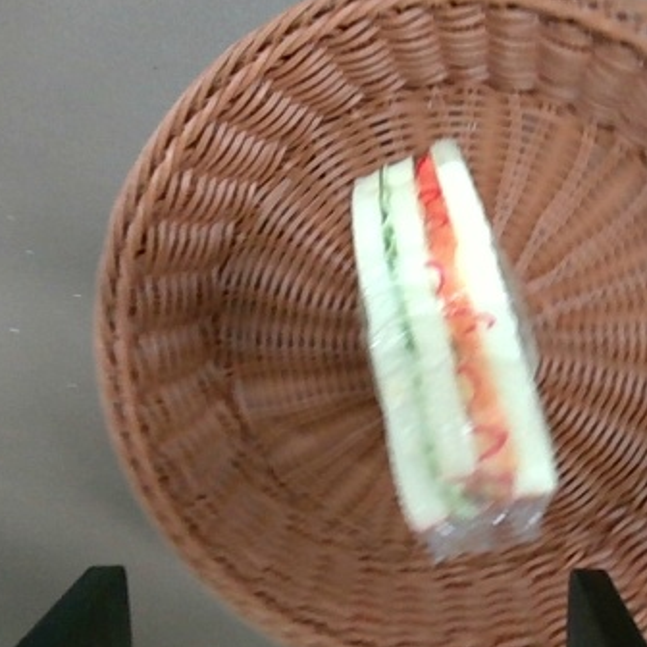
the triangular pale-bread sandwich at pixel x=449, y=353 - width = 2.0 inches
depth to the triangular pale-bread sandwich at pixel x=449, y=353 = 9.5 inches
